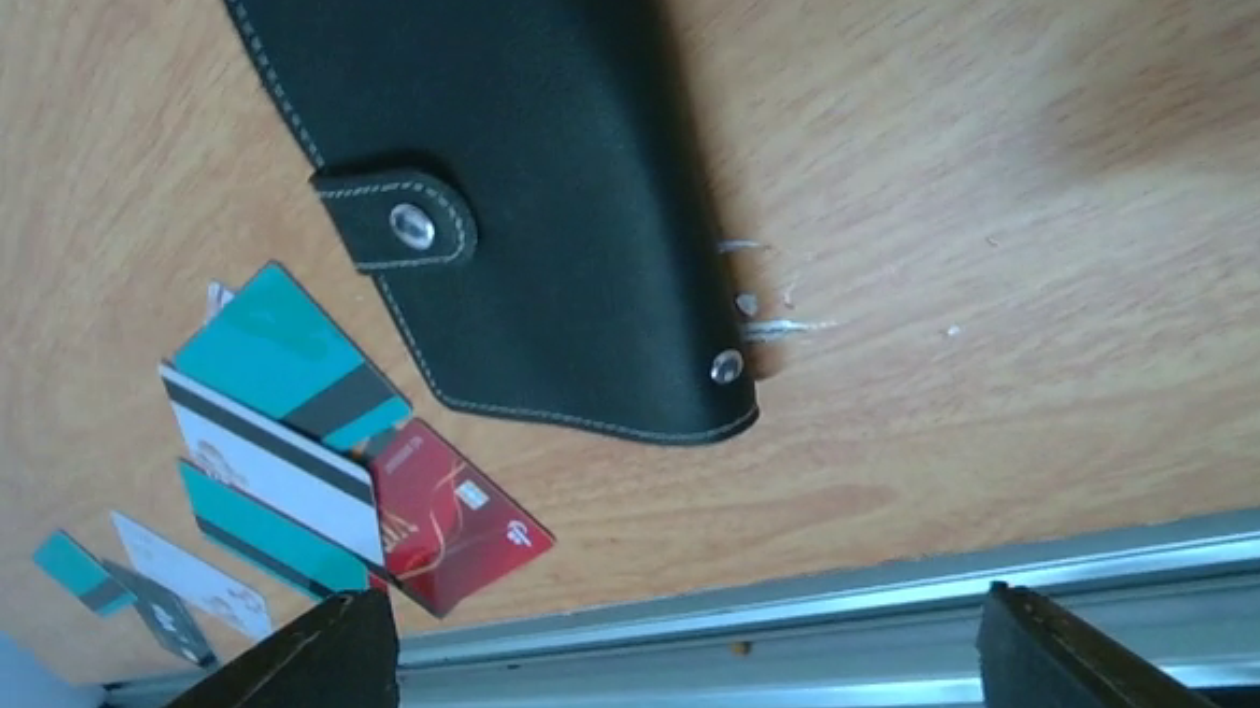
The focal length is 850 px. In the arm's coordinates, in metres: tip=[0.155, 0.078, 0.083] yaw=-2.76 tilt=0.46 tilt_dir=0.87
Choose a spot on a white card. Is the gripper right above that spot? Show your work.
White card: pixel (155, 558)
Going straight down, the gripper lands at: (862, 282)
Gap right in the picture ≈ -0.304 m
Gap up in the picture ≈ -0.240 m
Picture right, in the arm's axes = (cos(yaw), sin(yaw)) = (cos(-2.76), sin(-2.76)) = (-0.928, -0.372)
Picture up, in the arm's axes = (-sin(yaw), cos(yaw)) = (0.372, -0.928)
Move = gap right · picture right + gap up · picture up = -0.304 · (-0.928, -0.372) + (-0.240) · (0.372, -0.928) = (0.193, 0.336) m
Target = tip + move = (0.155, 0.078) + (0.193, 0.336) = (0.348, 0.414) m
Distance to move = √(0.193² + 0.336²) = 0.387 m
Lined up (within 0.02 m)? 0.387 ≥ 0.02, so no
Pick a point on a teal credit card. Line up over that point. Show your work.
Teal credit card: pixel (269, 349)
Going straight down, the gripper lands at: (862, 282)
Gap right in the picture ≈ -0.163 m
Gap up in the picture ≈ -0.067 m
Picture right, in the arm's axes = (cos(yaw), sin(yaw)) = (cos(-2.76), sin(-2.76)) = (-0.928, -0.372)
Picture up, in the arm's axes = (-sin(yaw), cos(yaw)) = (0.372, -0.928)
Move = gap right · picture right + gap up · picture up = -0.163 · (-0.928, -0.372) + (-0.067) · (0.372, -0.928) = (0.126, 0.123) m
Target = tip + move = (0.155, 0.078) + (0.126, 0.123) = (0.281, 0.201) m
Distance to move = √(0.126² + 0.123²) = 0.176 m
Lined up before moving (within 0.02 m)? 0.176 ≥ 0.02, so no
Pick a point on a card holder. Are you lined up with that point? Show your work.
Card holder: pixel (456, 46)
Going straight down, the gripper lands at: (862, 282)
Gap right in the picture ≈ -0.065 m
Gap up in the picture ≈ 0.039 m
Picture right, in the arm's axes = (cos(yaw), sin(yaw)) = (cos(-2.76), sin(-2.76)) = (-0.928, -0.372)
Picture up, in the arm's axes = (-sin(yaw), cos(yaw)) = (0.372, -0.928)
Move = gap right · picture right + gap up · picture up = -0.065 · (-0.928, -0.372) + 0.039 · (0.372, -0.928) = (0.075, -0.012) m
Target = tip + move = (0.155, 0.078) + (0.075, -0.012) = (0.230, 0.066) m
Distance to move = √(0.075² + (-0.012)²) = 0.076 m
Lined up (within 0.02 m)? 0.076 ≥ 0.02, so no
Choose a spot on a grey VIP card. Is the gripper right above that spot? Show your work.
Grey VIP card: pixel (160, 605)
Going straight down, the gripper lands at: (862, 282)
Gap right in the picture ≈ -0.330 m
Gap up in the picture ≈ -0.292 m
Picture right, in the arm's axes = (cos(yaw), sin(yaw)) = (cos(-2.76), sin(-2.76)) = (-0.928, -0.372)
Picture up, in the arm's axes = (-sin(yaw), cos(yaw)) = (0.372, -0.928)
Move = gap right · picture right + gap up · picture up = -0.330 · (-0.928, -0.372) + (-0.292) · (0.372, -0.928) = (0.198, 0.394) m
Target = tip + move = (0.155, 0.078) + (0.198, 0.394) = (0.353, 0.472) m
Distance to move = √(0.198² + 0.394²) = 0.441 m
Lined up (within 0.02 m)? 0.441 ≥ 0.02, so no
